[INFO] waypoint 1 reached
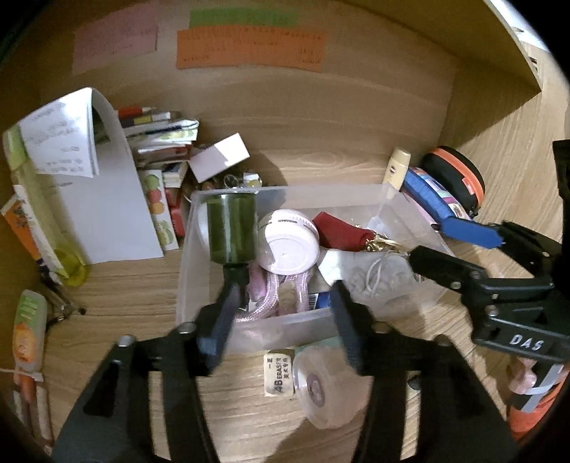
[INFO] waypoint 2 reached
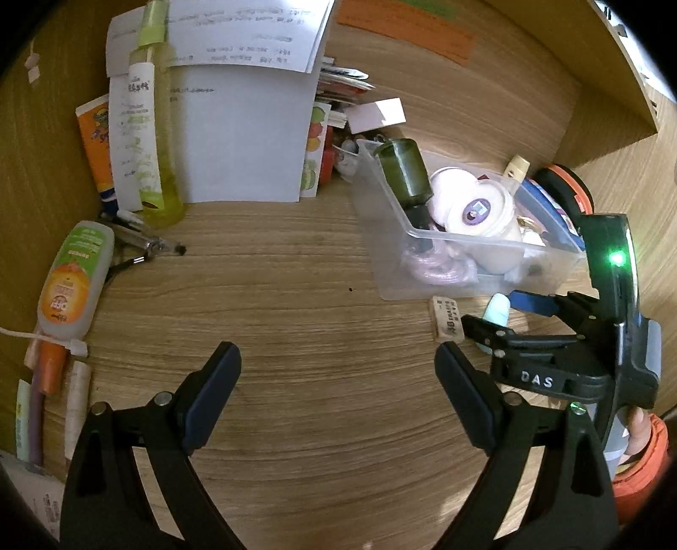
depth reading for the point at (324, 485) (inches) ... 4.2
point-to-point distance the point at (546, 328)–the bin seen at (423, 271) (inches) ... 7.3
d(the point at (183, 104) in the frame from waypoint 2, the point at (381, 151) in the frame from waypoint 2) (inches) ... 7.4
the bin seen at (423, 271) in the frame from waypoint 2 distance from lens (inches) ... 7.2
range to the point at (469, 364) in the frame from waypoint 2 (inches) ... 3.4
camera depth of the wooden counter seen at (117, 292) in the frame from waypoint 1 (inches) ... 7.8
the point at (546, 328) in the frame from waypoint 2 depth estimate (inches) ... 8.6
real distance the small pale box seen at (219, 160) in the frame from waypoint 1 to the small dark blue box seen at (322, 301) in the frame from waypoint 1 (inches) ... 7.7
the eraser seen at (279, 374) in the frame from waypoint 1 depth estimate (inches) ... 6.1
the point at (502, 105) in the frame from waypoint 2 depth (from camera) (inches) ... 12.4
